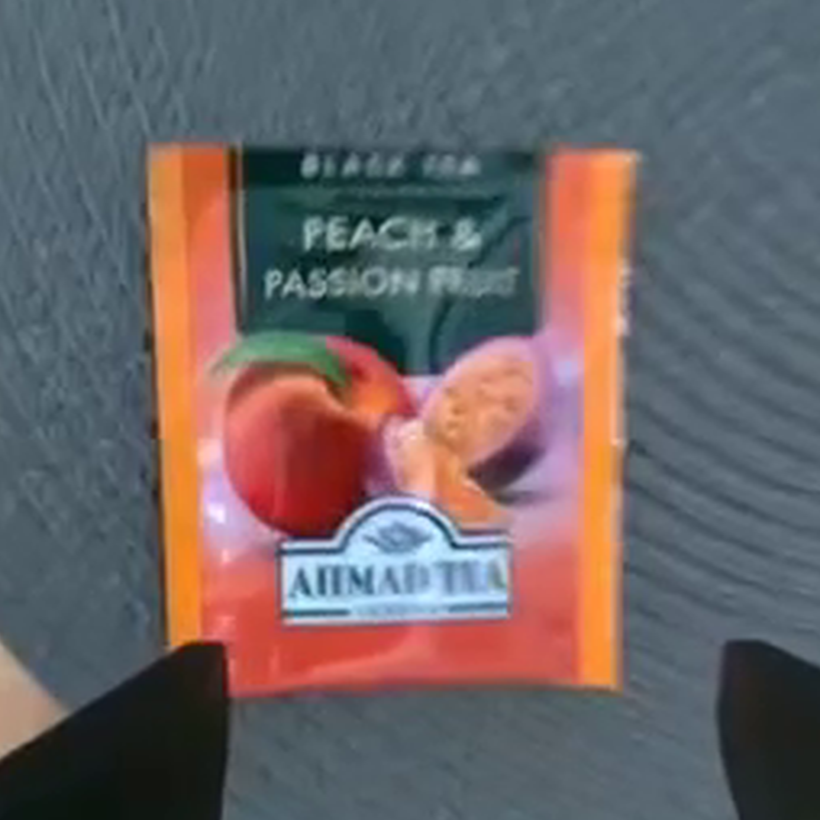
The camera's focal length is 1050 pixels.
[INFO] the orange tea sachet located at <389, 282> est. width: 0.07 m
